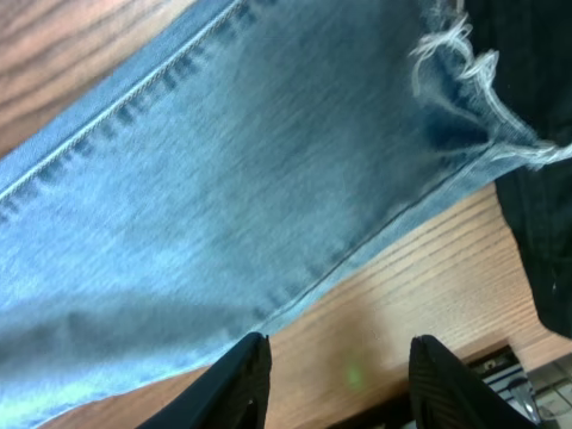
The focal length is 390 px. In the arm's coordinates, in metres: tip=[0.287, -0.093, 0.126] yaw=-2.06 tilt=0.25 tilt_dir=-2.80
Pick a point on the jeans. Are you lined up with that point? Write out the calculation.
Jeans: at (283, 136)
Spot straight below the gripper: (292, 141)
Offset right in the picture ≈ -0.005 m
Offset up in the picture ≈ 0.003 m
Picture right, in the arm's axes = (cos(yaw), sin(yaw)) = (cos(-2.06), sin(-2.06)) = (-0.470, -0.883)
Picture up, in the arm's axes = (-sin(yaw), cos(yaw)) = (0.883, -0.470)
Move = offset right × picture right + offset up × picture up = -0.005 × (-0.470, -0.883) + 0.003 × (0.883, -0.470) = (0.005, 0.003) m
Goal = tip + move = (0.287, -0.093) + (0.005, 0.003) = (0.292, -0.090) m
Distance to move = √(0.005² + 0.003²) = 0.006 m
Lined up (within 0.02 m)? 0.006 < 0.02, so yes
